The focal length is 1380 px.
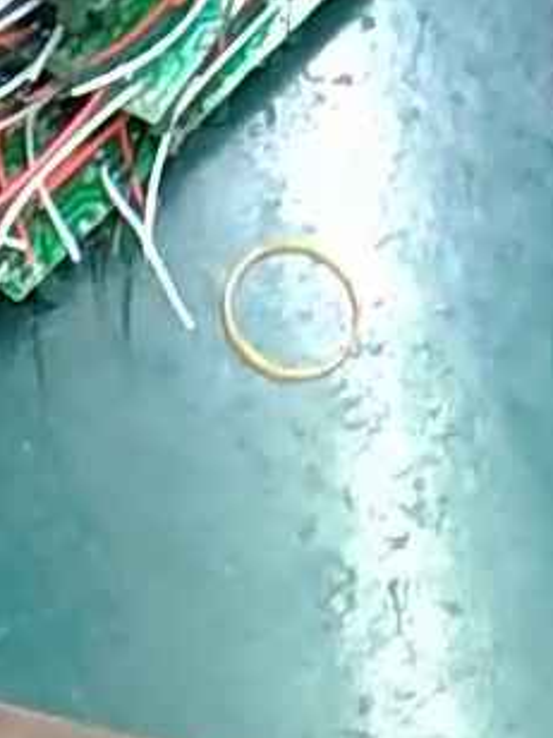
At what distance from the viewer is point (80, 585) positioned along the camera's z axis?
256 mm

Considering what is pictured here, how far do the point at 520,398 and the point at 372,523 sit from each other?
41mm

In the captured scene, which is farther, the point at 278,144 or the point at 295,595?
the point at 278,144

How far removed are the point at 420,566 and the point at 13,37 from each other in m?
0.12

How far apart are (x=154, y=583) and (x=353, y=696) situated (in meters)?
0.04

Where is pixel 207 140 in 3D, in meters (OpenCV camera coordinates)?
(-0.015, -0.048, 0.296)

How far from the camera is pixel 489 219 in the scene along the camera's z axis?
29.5 centimetres

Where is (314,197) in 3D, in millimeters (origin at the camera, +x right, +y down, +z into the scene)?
(8, -35, 291)

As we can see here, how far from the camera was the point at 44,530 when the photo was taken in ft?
0.85

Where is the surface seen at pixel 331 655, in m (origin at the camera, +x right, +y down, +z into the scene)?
(0.010, 0.053, 0.258)

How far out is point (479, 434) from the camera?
0.911 feet

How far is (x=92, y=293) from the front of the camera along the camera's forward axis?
28.0 centimetres

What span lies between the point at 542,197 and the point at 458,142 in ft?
0.07

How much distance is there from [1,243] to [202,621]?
8.0 cm

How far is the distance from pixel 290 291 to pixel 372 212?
0.081 ft

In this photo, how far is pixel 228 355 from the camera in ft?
0.91

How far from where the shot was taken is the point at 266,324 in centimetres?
28.0

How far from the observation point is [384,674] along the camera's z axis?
0.26m

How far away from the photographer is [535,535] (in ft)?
0.89

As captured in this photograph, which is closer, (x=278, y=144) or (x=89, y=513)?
(x=89, y=513)

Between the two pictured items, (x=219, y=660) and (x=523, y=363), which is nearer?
(x=219, y=660)
